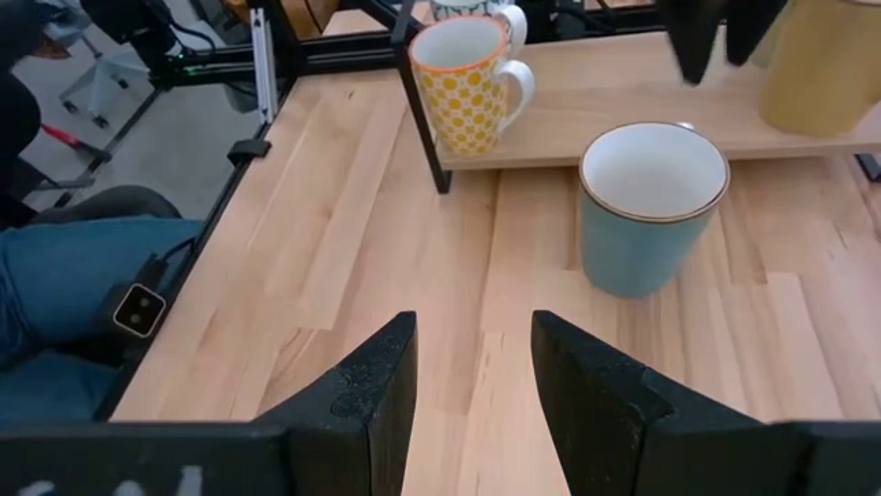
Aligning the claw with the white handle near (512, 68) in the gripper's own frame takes 2.0 in to the right and 2.6 in up.
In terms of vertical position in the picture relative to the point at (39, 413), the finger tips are further up.
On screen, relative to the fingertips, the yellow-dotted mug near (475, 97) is higher.
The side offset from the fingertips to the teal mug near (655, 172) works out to 5.5 in to the right.
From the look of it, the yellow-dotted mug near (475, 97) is 15.0 in from the camera.
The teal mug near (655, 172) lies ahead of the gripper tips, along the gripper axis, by 8.3 in.
